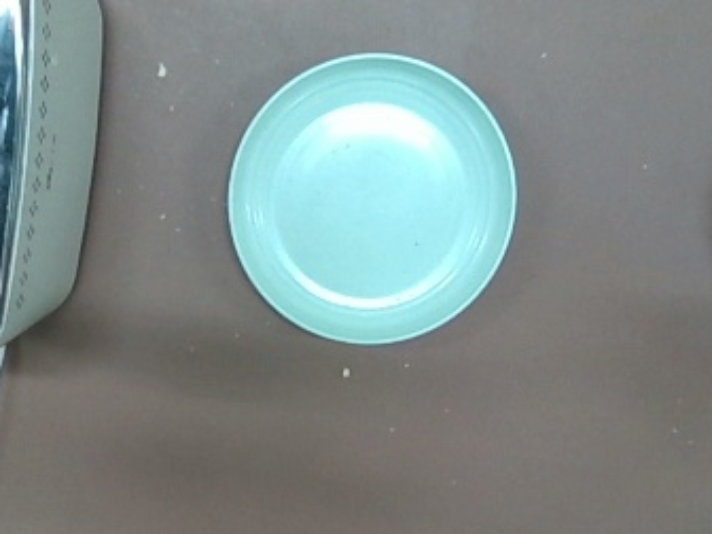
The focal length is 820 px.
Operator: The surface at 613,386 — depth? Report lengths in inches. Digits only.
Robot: 25.3
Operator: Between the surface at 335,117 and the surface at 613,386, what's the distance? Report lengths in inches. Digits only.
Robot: 11.5
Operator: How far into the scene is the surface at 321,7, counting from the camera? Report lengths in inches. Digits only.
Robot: 23.1
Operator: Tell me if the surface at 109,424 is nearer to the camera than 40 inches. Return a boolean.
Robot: true
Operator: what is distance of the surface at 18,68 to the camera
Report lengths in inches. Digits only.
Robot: 15.8
